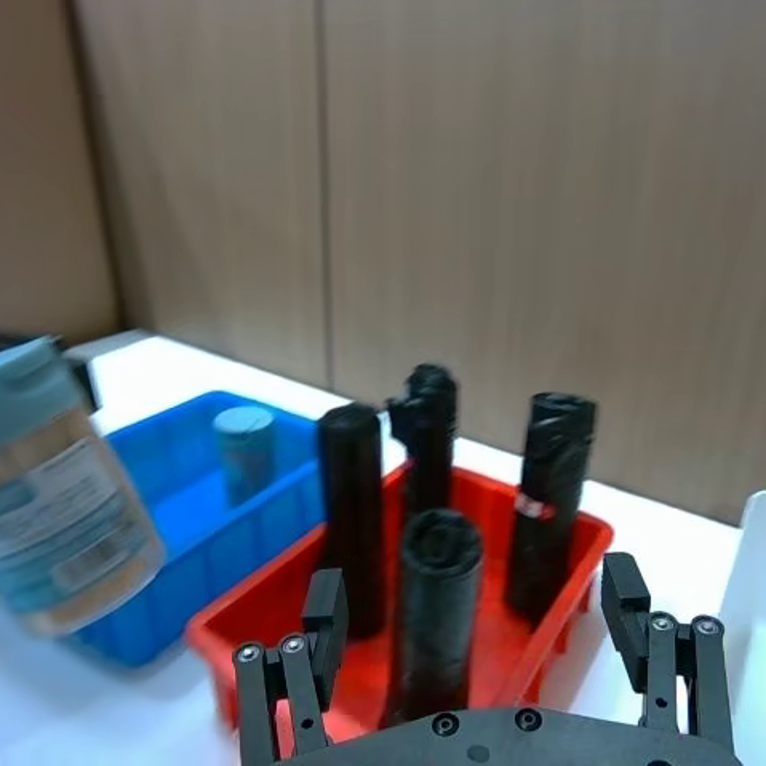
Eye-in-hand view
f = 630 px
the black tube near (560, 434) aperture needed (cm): 3.9
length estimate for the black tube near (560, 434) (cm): 16.5
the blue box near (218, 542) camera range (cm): 43.1
